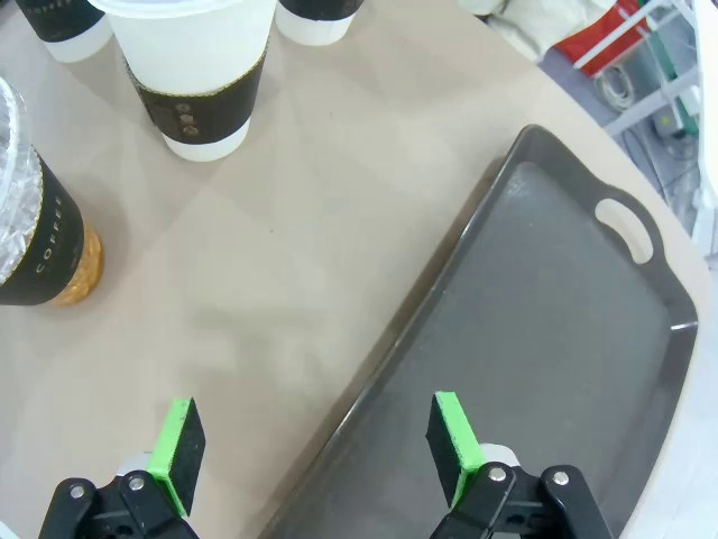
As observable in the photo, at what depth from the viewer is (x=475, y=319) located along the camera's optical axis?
10.89 inches

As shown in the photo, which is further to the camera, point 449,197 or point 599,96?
point 599,96

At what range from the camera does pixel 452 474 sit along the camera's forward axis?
10.0cm

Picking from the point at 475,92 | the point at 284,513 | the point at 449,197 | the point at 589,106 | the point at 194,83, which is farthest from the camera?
the point at 589,106

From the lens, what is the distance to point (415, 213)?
0.280 m

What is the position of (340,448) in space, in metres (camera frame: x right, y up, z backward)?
(-0.012, -0.105, -0.239)

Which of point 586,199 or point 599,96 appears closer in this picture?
point 586,199

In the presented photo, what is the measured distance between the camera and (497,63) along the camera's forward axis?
1.082 ft

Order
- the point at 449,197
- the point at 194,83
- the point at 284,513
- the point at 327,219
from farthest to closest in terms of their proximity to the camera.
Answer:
the point at 449,197
the point at 327,219
the point at 284,513
the point at 194,83

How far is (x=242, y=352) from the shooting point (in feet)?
0.778

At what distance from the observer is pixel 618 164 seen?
355 millimetres

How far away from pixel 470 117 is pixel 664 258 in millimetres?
233

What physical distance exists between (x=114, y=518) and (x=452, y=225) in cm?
26.7

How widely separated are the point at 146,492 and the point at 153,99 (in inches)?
6.95

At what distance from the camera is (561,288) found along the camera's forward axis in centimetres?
30.3

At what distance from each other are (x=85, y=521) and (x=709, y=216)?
8.111 ft

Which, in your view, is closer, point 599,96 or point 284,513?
point 284,513

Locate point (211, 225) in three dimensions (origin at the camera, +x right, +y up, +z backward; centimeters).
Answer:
(-9.3, 3.5, -24.3)

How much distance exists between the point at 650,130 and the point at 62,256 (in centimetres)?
261.0

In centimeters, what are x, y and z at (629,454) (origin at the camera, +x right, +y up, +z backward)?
(25.5, -16.4, -29.9)

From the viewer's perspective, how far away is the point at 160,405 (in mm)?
219

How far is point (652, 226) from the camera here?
307mm

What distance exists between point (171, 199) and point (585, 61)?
2.161 meters
